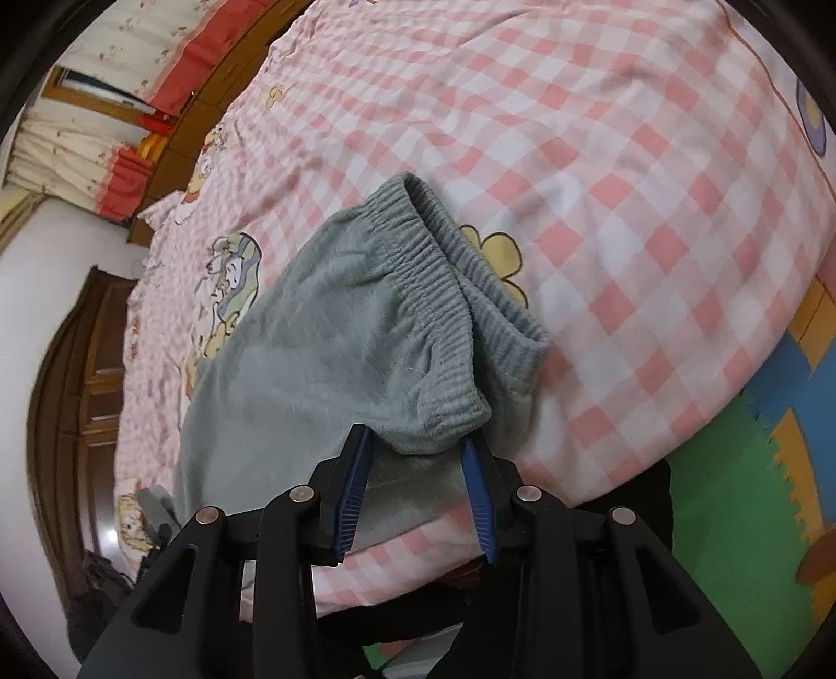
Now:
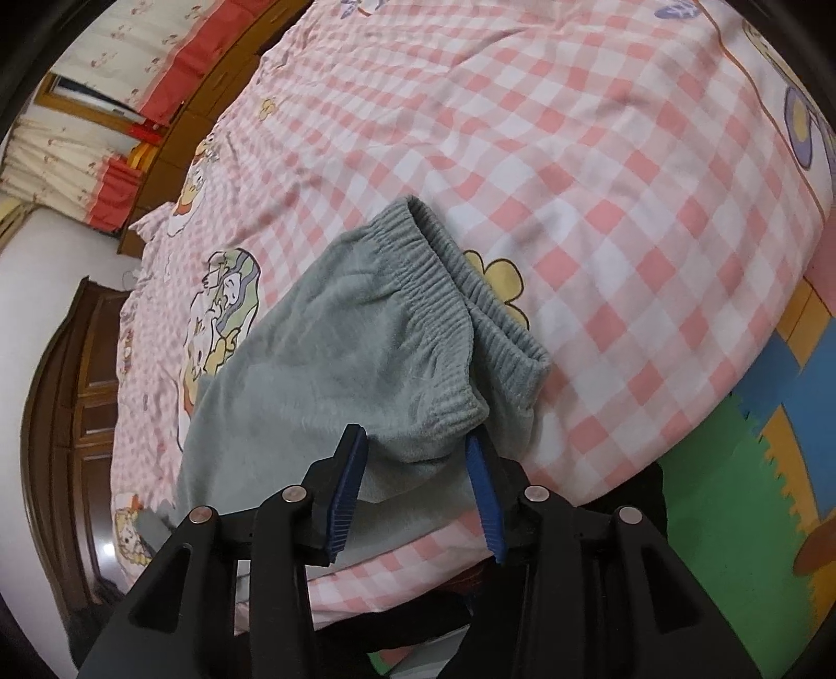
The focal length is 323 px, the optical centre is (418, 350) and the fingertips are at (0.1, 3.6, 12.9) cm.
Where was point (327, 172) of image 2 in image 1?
[327, 153]
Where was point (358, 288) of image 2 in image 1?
[349, 269]
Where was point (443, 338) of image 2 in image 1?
[438, 325]
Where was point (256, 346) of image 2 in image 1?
[250, 328]
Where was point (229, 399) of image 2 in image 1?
[225, 383]
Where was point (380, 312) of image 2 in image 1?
[371, 295]
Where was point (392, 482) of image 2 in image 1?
[382, 471]
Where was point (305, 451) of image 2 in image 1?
[297, 434]
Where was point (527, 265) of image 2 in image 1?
[527, 239]
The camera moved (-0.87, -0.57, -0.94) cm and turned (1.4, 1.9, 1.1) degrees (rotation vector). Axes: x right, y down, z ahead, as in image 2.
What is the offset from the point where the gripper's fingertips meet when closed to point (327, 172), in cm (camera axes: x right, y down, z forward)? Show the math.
Match in image 1: (327, 153)
Lens distortion: too large to triangulate
Estimated depth ≈ 22.9 cm
Right of the camera ≈ -7.6 cm
Down from the camera ≈ -14.8 cm
From the fingertips = (right, down, depth) − fingertips = (-7.6, -14.8, 22.9) − (0.1, 3.6, 12.9) = (-7.7, -18.4, 10.0) cm
Between the fingers? no
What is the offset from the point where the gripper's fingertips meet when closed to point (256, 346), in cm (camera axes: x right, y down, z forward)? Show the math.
Match in image 1: (250, 328)
Lens distortion: too large to triangulate
Estimated depth ≈ 21.7 cm
Right of the camera ≈ -12.0 cm
Down from the camera ≈ -0.3 cm
From the fingertips = (right, down, depth) − fingertips = (-12.0, -0.3, 21.7) − (0.1, 3.6, 12.9) = (-12.1, -3.9, 8.8) cm
Between the fingers? no
